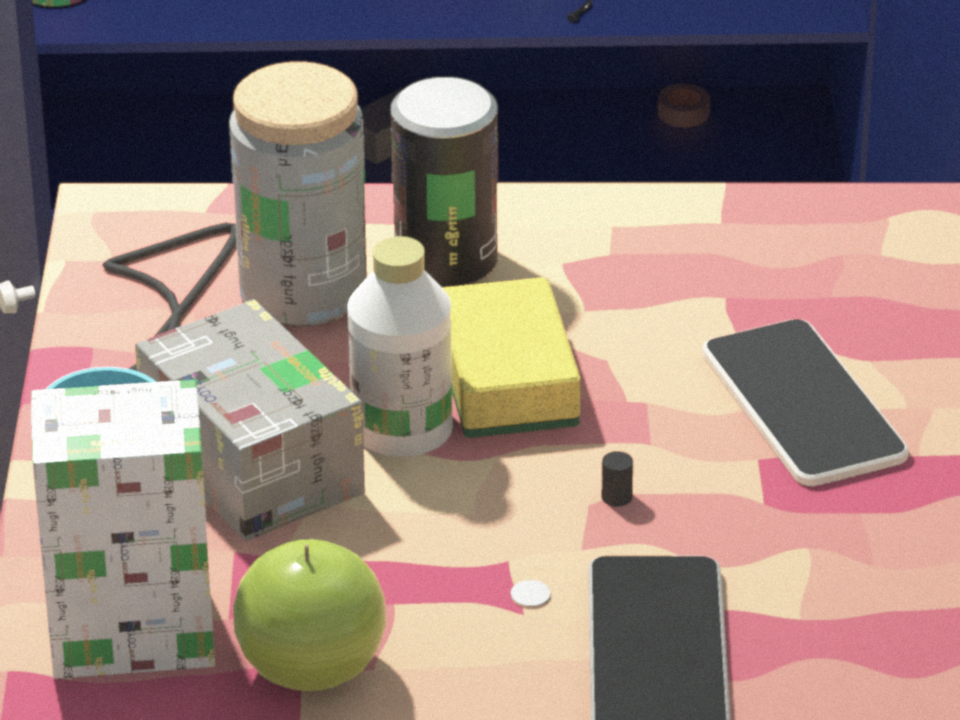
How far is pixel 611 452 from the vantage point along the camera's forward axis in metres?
2.192

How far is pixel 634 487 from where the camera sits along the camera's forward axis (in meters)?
2.209

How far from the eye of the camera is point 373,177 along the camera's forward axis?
3681 mm

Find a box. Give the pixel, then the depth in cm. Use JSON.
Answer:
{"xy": [263, 418], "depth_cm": 215.2}

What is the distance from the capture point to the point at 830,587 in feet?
7.000

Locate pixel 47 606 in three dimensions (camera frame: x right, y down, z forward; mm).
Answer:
(-236, 135, 2042)

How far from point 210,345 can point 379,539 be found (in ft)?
0.513

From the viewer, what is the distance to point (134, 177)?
368.3 cm

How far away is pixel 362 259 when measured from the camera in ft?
7.671

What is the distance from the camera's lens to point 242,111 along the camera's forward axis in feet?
7.436

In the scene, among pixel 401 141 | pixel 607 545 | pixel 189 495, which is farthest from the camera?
pixel 401 141

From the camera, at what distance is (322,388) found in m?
2.175

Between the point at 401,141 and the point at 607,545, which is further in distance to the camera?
the point at 401,141

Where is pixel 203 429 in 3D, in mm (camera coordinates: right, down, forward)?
(-160, 40, 2166)

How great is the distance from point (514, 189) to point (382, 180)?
1.218 m

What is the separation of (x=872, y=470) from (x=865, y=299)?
179 millimetres

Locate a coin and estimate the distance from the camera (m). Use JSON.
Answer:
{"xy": [530, 594], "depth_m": 2.127}

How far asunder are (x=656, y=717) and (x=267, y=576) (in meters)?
0.225

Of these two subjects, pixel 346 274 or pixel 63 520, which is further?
pixel 346 274
